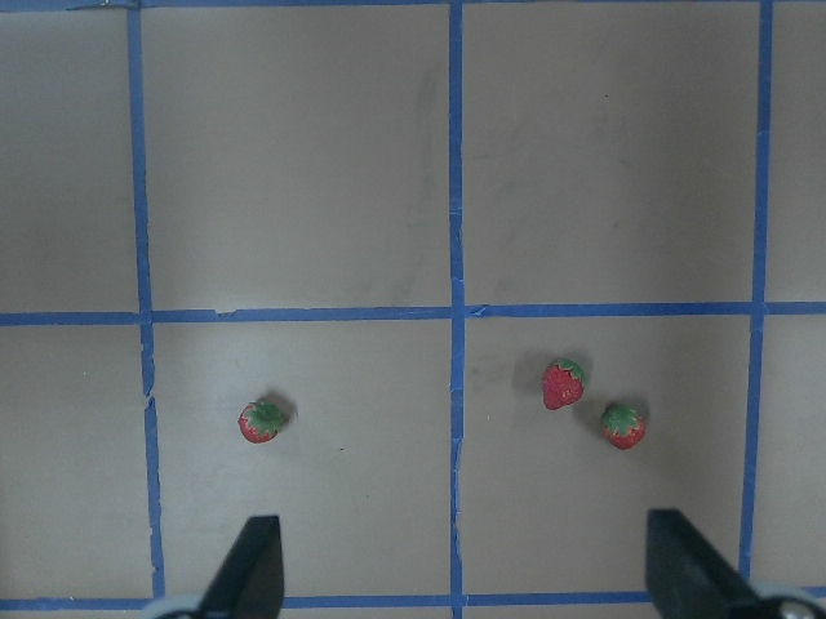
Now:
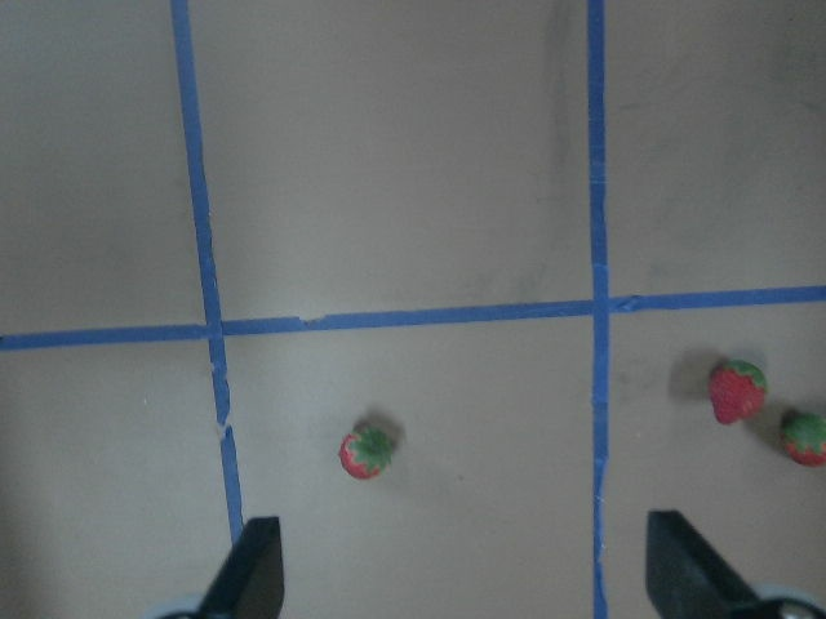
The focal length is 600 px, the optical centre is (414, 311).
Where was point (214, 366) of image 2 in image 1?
[143, 347]
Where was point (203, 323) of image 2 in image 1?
[136, 311]
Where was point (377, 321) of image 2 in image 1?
[278, 316]
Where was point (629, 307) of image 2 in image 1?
[480, 314]
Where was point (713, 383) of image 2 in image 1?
[544, 377]
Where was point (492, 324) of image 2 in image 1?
[370, 322]
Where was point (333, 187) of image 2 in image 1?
[247, 207]
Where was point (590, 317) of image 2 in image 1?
[449, 321]
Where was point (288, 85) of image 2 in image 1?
[215, 127]
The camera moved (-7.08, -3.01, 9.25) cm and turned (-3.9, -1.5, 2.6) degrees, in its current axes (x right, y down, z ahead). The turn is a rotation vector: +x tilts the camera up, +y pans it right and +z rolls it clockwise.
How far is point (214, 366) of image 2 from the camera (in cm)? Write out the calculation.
In image 1: (143, 347)
Lens distortion: small
With the camera's turn undone = (143, 347) rotated by (3.9, 1.5, -2.6) degrees = (163, 318)
Parallax in x = 163 - 214 = -51 px
Pixels from centre = 163 - 414 = -251 px
Depth = (focal length · move right - pixels from centre · move ahead) / parallax = (600 · (-7.08) - (-251) · 9.25) / (-51) = (-4248 - (-2321.75)) / (-51) = -1926.25 / (-51) = 37.8 cm
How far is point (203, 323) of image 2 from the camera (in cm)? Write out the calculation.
In image 1: (136, 311)
Lens distortion: small
With the camera's turn undone = (136, 311) rotated by (3.9, 1.5, -2.6) degrees = (154, 282)
Parallax in x = 154 - 203 = -49 px
Pixels from centre = 154 - 414 = -260 px
Depth = (focal length · move right - pixels from centre · move ahead) / parallax = (600 · (-7.08) - (-260) · 9.25) / (-49) = (-4248 - (-2405)) / (-49) = -1843 / (-49) = 37.6 cm
